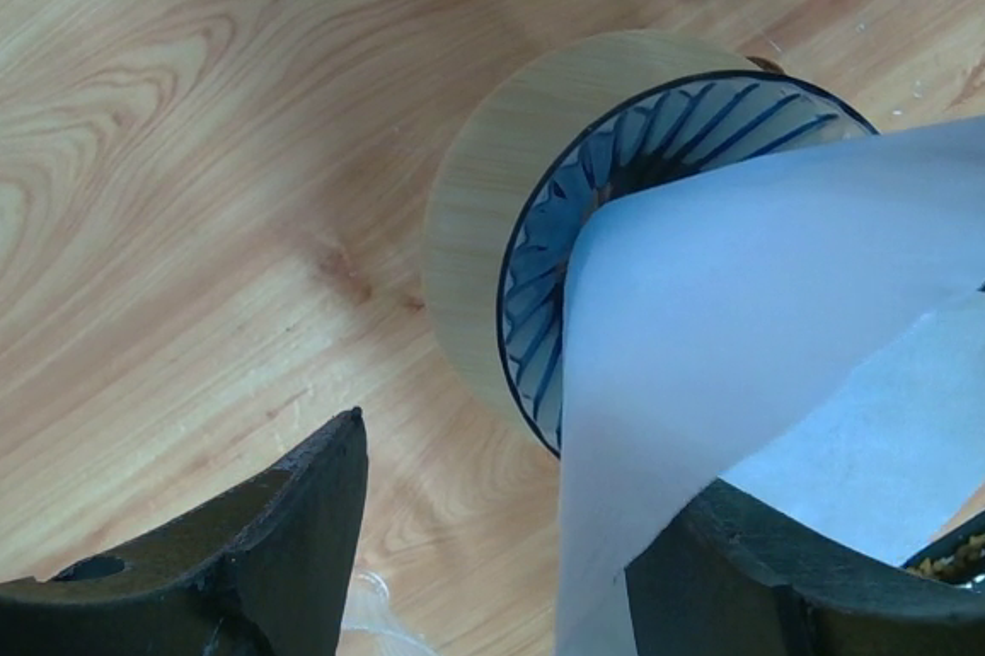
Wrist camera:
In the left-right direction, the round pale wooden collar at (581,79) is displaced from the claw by 2.3 cm to the right.
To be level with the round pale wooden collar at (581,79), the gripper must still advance 9.1 cm.
